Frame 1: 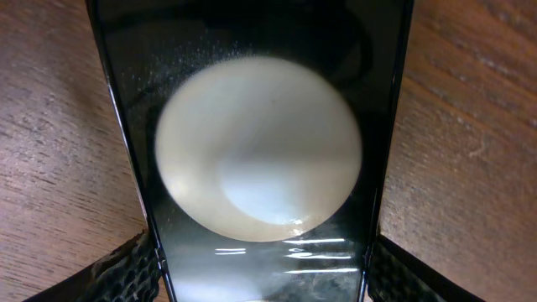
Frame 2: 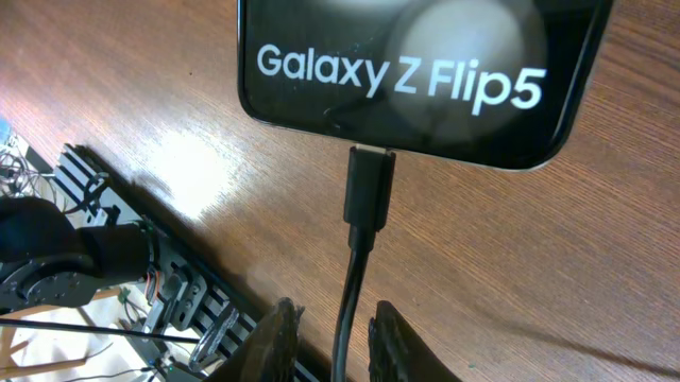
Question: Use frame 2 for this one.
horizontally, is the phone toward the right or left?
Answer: right

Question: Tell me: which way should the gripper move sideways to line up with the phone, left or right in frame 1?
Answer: left

